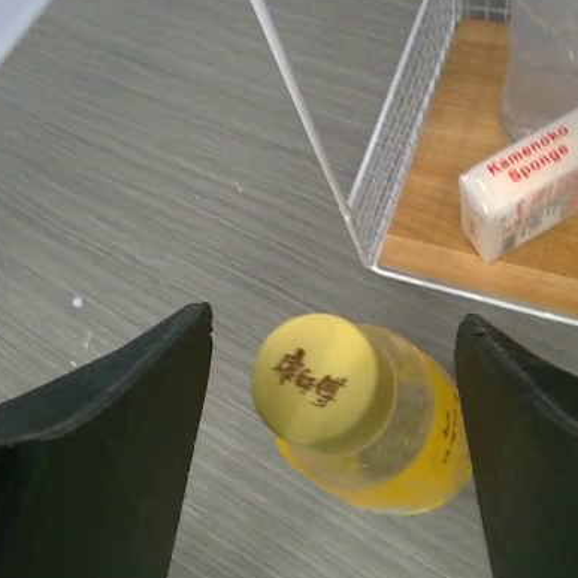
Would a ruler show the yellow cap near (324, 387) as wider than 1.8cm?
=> yes
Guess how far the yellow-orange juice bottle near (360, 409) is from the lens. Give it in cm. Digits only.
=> 12.3
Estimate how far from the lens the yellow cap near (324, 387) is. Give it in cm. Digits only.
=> 12.5
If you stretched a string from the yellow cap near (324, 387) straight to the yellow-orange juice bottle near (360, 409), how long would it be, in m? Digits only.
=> 0.009
